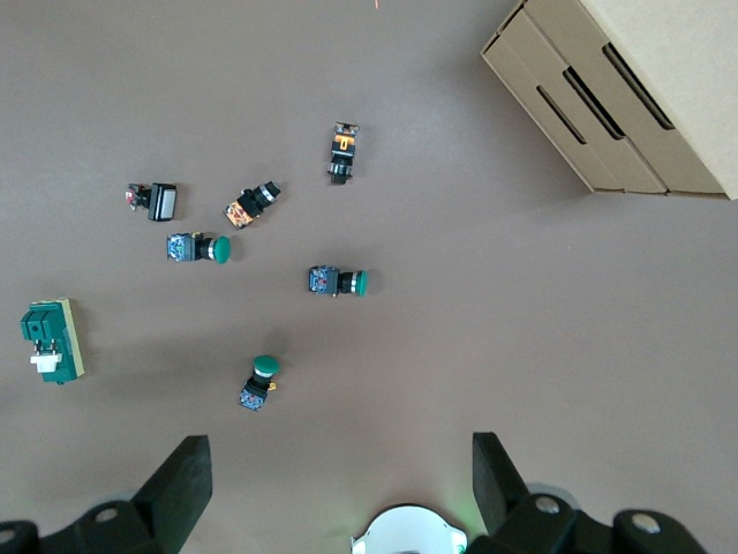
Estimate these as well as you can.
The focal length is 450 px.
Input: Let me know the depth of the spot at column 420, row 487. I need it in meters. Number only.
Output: 0.715
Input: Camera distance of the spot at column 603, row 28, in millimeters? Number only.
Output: 342
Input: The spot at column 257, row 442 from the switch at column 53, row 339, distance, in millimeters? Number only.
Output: 331
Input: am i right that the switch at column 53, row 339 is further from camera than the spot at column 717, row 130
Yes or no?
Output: Yes.
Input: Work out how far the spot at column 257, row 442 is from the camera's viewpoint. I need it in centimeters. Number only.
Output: 70.3
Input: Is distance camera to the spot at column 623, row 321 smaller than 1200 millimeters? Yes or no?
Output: Yes.
